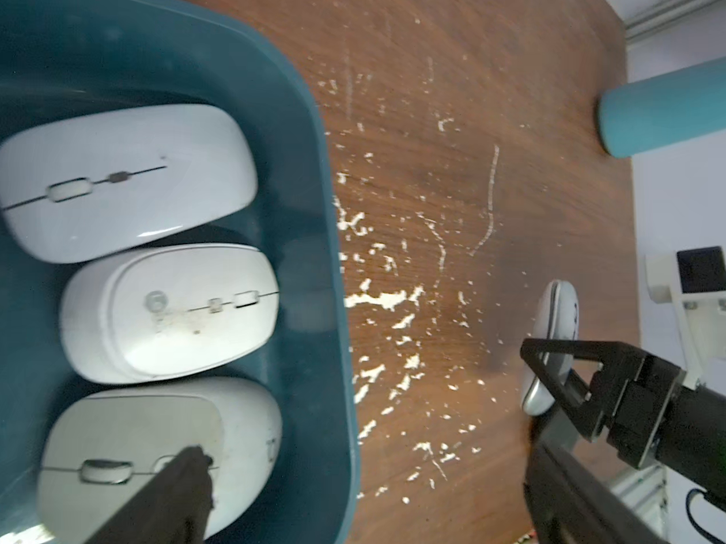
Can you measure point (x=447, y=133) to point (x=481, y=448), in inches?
The actual distance between point (x=447, y=133) and point (x=481, y=448) is close to 10.7 in.
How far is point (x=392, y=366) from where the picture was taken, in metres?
Point (x=392, y=366) sits 0.299 m from the camera.
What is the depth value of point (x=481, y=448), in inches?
From where the picture was taken, point (x=481, y=448) is about 14.5 in away.
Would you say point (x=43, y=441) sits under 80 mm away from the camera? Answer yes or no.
No
